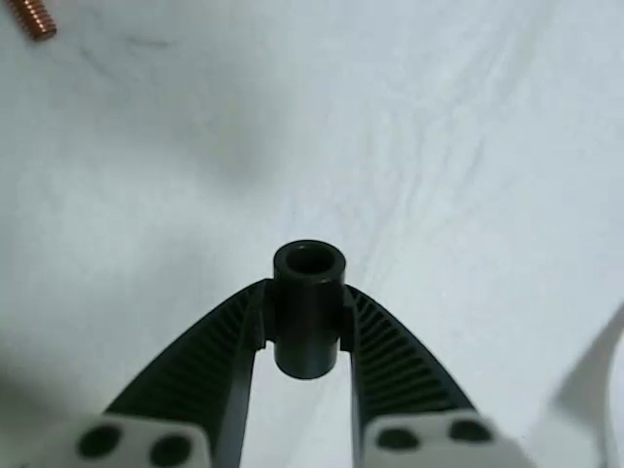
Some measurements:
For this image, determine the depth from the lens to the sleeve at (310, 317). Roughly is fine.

Roughly 12 centimeters from the viewpoint.

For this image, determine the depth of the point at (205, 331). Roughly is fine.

Roughly 11 centimeters from the viewpoint.

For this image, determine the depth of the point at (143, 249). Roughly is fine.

Roughly 18 centimeters from the viewpoint.

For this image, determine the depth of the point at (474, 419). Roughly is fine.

Roughly 8 centimeters from the viewpoint.

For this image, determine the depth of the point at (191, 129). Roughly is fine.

Roughly 16 centimeters from the viewpoint.

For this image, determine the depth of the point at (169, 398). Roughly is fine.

Roughly 9 centimeters from the viewpoint.

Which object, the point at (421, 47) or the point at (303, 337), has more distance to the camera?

the point at (421, 47)

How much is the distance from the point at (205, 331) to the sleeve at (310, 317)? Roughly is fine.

About 3 centimeters.

